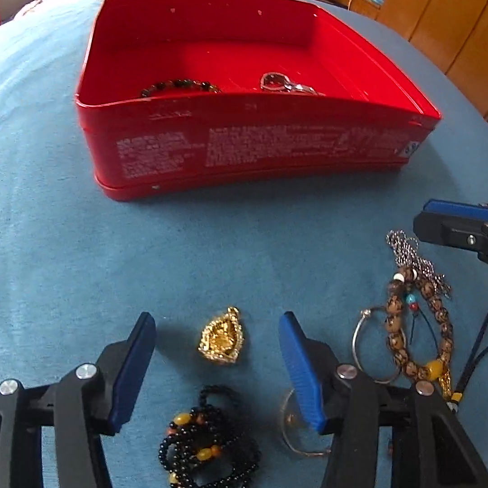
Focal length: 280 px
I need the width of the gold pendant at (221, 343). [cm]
2 cm
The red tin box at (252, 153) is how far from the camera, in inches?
6 in
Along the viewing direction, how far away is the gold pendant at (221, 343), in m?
0.13 m
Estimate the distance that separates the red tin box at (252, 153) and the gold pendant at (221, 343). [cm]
10 cm
